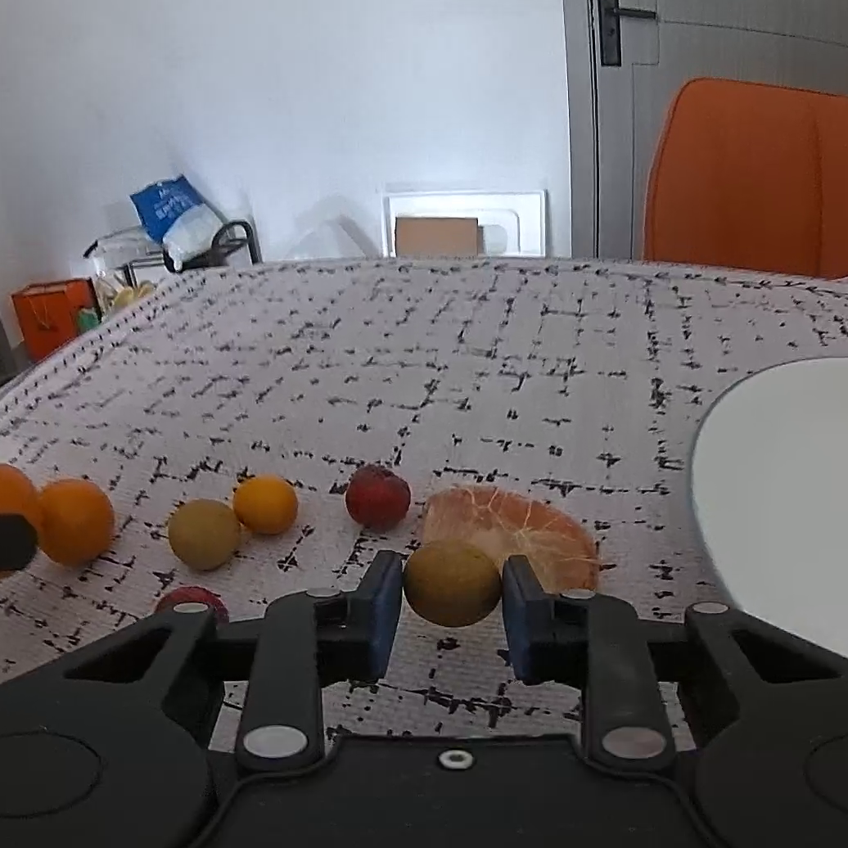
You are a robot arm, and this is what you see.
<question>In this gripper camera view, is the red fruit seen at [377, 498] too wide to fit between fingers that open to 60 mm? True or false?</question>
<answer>False</answer>
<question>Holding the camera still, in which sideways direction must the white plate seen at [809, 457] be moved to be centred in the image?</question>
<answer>left</answer>
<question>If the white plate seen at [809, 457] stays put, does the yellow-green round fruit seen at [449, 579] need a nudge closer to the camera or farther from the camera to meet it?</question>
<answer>farther</answer>
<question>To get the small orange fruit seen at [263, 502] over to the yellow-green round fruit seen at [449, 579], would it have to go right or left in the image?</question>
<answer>right</answer>
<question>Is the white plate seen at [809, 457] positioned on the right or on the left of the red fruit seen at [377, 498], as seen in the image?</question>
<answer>right</answer>
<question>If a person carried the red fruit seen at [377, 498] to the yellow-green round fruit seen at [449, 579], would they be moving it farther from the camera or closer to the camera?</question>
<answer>closer</answer>
